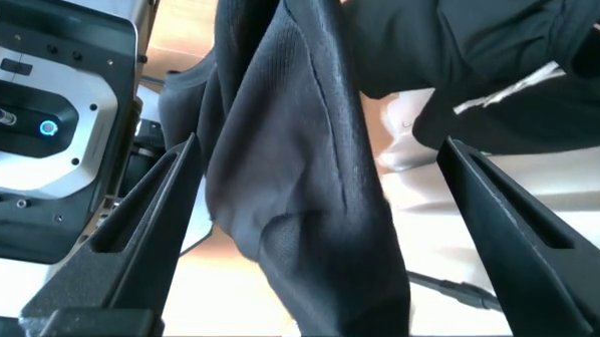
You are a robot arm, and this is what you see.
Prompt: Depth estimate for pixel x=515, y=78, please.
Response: 43.1 centimeters.

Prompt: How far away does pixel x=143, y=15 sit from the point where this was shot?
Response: 35.7 centimeters.

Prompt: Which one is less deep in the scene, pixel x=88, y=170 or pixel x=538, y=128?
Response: Pixel x=88, y=170.

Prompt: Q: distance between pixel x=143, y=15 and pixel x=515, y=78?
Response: 47.4 centimeters.

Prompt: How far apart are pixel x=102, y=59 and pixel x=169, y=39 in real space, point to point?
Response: 87.1 centimeters.

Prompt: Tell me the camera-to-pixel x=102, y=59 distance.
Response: 35.5 centimeters.

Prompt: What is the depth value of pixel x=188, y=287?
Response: 107.5 centimeters.

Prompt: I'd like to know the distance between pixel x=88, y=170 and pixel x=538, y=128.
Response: 64.0 centimeters.

